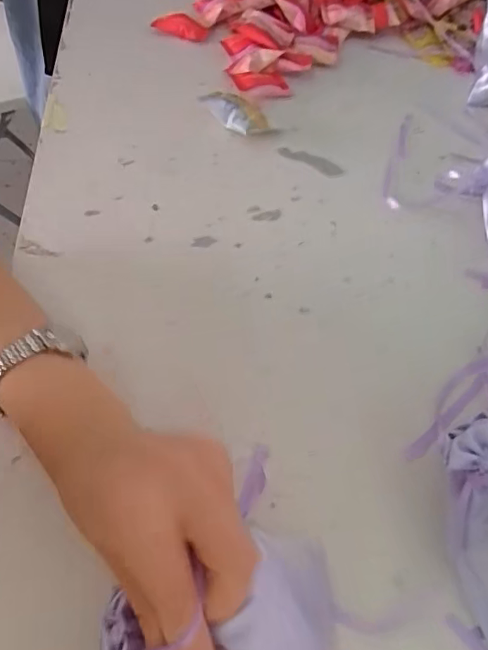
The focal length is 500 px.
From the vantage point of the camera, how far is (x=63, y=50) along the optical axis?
55.0cm

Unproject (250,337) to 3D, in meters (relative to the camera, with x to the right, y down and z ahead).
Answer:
(0.004, 0.010, 0.376)

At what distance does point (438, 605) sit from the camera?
0.935ft

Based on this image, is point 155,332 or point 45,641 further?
point 155,332

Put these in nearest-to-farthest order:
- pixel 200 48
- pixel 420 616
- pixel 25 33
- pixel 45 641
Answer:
1. pixel 45 641
2. pixel 420 616
3. pixel 200 48
4. pixel 25 33

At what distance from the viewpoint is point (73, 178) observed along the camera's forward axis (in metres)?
0.446

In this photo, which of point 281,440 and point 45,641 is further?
point 281,440

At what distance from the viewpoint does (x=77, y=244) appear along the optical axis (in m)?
0.407

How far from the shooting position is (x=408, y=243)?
436 millimetres

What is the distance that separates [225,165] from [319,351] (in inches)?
8.18

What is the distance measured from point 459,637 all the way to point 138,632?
179 millimetres

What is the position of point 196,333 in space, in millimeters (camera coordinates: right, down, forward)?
(-35, 7, 369)

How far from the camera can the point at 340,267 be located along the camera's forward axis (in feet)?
1.379

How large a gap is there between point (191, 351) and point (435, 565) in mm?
203

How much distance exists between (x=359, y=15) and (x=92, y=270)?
0.448 meters

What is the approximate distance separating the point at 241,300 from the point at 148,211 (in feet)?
0.393

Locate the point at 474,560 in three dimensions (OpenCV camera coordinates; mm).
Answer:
(128, 131, 284)

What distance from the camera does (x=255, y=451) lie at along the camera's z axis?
326 mm

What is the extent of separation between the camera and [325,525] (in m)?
0.304

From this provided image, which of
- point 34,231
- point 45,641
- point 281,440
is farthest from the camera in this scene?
point 34,231

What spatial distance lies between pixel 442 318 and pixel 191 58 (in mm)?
400

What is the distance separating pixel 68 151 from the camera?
46.7 cm

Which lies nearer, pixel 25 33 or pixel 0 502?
pixel 0 502
